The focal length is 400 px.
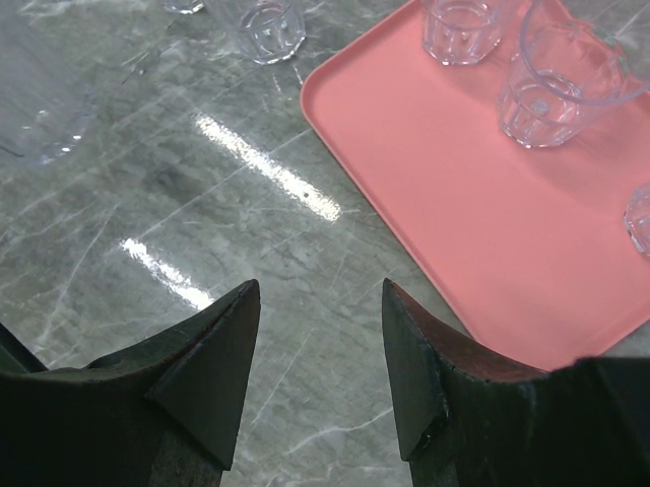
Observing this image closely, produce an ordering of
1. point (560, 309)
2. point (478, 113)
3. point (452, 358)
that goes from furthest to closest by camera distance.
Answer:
1. point (478, 113)
2. point (560, 309)
3. point (452, 358)

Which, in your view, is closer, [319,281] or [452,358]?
[452,358]

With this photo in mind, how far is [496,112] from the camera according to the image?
32.4 centimetres

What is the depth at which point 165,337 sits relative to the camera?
0.092 metres

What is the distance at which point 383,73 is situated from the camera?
0.340 meters

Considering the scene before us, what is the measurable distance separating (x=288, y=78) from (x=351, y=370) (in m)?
0.254

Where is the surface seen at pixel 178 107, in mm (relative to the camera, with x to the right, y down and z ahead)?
(-141, -122, 362)

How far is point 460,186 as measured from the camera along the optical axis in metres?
0.317

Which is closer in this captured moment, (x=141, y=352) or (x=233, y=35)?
(x=141, y=352)

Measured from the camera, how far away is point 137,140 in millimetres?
362

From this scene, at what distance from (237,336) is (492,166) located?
10.58 inches

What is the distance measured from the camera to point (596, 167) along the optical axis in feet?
1.007

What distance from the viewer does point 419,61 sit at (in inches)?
13.32

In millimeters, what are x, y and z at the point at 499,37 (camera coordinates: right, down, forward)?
(139, -171, 331)

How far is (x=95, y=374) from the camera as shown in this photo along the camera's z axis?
0.064m

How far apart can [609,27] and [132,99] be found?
0.420 meters

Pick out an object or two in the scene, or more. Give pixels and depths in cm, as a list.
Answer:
- tray [406,162]: 32.6 cm

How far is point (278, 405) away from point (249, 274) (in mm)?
106
